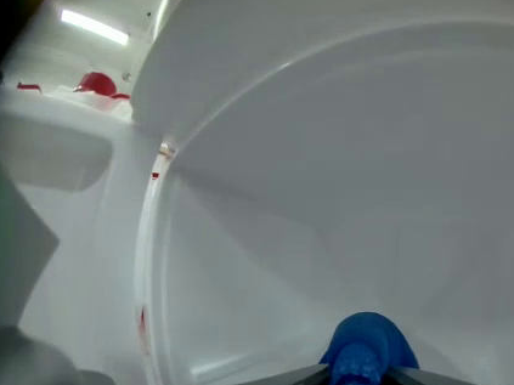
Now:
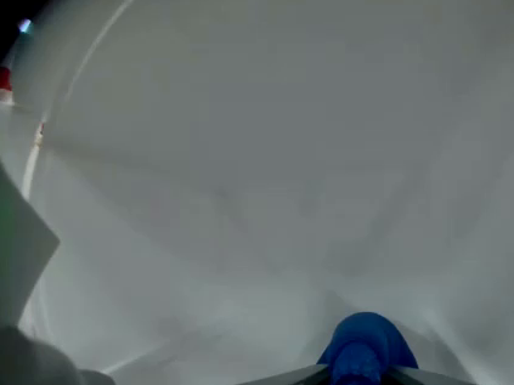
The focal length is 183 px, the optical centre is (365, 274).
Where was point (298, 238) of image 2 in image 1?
[385, 277]
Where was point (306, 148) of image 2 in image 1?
[400, 202]
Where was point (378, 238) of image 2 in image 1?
[452, 288]
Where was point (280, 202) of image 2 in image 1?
[373, 245]
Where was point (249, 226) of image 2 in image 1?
[344, 260]
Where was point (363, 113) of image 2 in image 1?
[450, 175]
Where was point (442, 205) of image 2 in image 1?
[510, 266]
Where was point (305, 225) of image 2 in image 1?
[393, 268]
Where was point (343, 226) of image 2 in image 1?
[424, 274]
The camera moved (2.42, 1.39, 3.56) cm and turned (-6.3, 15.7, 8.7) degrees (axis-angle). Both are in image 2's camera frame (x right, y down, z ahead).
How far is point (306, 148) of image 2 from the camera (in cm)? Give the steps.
Match in image 1: (400, 202)
Lens distortion: too large to triangulate
Estimated depth: about 13.5 cm
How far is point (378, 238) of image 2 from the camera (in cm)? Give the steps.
Match in image 1: (452, 288)
Lens distortion: small
With the camera's turn undone = (452, 288) rotated by (6.3, -15.7, -8.7) degrees = (396, 259)
Disparity in y = 259 - 238 = 21 px
Pixels from centre = 259 - 274 = -15 px
Depth = (focal length * move down - pixels from centre * move ahead) / disparity = (183 * 1.39 - (-15) * 3.56) / 21 = (254.37 - (-53.4)) / 21 = 307.77 / 21 = 14.7 cm
